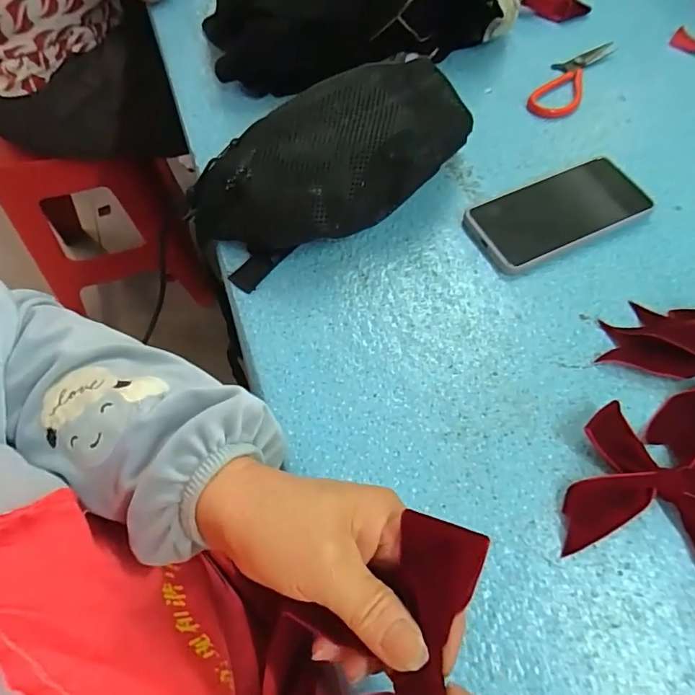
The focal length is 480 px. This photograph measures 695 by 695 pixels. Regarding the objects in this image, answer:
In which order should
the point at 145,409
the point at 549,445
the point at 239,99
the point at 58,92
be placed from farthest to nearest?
the point at 58,92 > the point at 239,99 > the point at 549,445 > the point at 145,409

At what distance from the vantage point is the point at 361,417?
35.0 centimetres

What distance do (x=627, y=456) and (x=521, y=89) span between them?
41.3 cm

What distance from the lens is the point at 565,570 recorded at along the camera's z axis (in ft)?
0.990

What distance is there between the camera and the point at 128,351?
29.7cm

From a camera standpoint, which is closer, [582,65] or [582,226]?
[582,226]

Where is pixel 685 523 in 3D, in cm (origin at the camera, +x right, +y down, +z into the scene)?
(22.2, 11.5, 31.3)

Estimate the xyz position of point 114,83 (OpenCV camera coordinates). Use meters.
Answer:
(-0.337, -0.381, 0.687)

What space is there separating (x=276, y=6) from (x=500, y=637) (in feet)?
1.892

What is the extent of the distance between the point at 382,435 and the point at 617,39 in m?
0.560

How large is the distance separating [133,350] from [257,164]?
182 millimetres

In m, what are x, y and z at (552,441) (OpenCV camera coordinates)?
(0.147, 0.067, 0.341)

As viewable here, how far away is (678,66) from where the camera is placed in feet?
1.804

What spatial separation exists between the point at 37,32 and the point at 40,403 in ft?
2.093

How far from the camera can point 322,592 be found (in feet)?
0.662

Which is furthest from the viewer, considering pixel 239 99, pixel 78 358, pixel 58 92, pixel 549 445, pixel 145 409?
pixel 58 92

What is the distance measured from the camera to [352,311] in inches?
15.50

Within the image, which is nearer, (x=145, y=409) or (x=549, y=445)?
(x=145, y=409)

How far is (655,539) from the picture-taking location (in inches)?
12.21

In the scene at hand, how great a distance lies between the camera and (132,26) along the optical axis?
714 mm

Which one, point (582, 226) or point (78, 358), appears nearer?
point (78, 358)

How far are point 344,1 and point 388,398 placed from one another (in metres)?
0.394

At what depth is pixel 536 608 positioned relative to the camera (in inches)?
11.49
